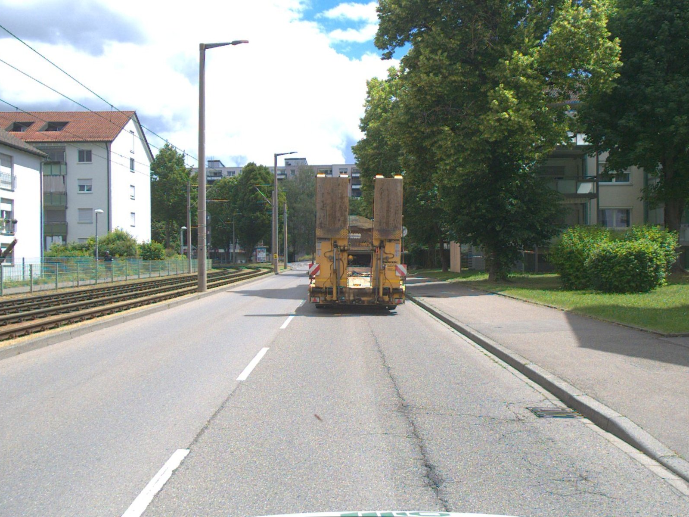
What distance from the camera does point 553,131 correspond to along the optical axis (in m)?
26.6

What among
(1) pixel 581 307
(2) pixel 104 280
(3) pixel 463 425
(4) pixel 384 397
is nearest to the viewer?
(3) pixel 463 425

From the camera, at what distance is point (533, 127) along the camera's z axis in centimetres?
2763

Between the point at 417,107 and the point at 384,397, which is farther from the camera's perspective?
the point at 417,107

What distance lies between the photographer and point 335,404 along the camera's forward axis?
7.19 metres

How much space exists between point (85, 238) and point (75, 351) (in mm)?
60050

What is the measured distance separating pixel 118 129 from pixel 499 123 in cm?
5064

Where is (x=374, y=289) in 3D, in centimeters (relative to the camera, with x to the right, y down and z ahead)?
(78, 75, 1788)

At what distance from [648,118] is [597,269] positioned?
10496 millimetres

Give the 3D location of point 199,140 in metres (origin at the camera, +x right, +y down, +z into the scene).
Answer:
(-5.84, -4.51, 28.05)

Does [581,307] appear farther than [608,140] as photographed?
No

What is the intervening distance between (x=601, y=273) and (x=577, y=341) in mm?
12152

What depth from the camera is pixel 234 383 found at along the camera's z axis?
8301mm

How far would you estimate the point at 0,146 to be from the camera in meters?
44.6

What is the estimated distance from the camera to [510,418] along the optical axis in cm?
674

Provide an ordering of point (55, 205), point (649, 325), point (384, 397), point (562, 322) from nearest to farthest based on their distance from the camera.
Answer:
point (384, 397) → point (649, 325) → point (562, 322) → point (55, 205)

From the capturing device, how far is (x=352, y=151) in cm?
5510

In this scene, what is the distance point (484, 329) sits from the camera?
13466 mm

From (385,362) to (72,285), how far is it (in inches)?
1032

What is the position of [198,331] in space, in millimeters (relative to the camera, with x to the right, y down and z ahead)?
(-2910, 1397, 13976)

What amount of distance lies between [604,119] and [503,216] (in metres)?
6.47

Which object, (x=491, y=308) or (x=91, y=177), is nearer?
(x=491, y=308)

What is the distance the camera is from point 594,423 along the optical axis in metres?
6.50
